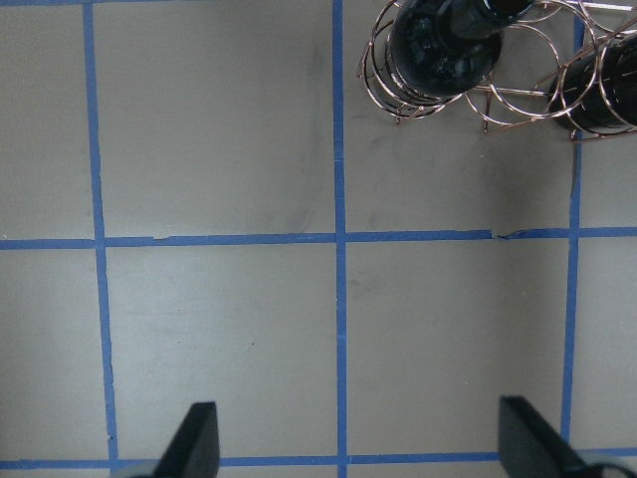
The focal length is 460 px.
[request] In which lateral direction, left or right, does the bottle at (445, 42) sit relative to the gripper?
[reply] Right.
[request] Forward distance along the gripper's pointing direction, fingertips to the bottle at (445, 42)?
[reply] 0.124 meters.
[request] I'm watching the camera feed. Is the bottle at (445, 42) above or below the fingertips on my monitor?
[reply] Above.
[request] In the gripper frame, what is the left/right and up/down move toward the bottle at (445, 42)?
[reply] Right by 0.061 meters, up by 0.163 meters.
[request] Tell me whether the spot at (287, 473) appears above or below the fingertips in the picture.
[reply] Below.
